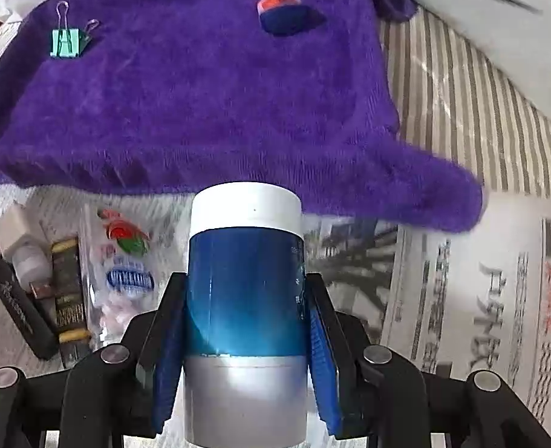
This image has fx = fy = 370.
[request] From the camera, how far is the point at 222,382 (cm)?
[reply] 8.5
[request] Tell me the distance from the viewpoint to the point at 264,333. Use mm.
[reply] 89
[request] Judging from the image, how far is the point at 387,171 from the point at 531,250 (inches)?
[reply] 3.4
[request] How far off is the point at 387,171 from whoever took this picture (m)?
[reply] 0.156
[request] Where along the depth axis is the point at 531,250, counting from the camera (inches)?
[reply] 6.0
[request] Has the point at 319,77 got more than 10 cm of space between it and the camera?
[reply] Yes
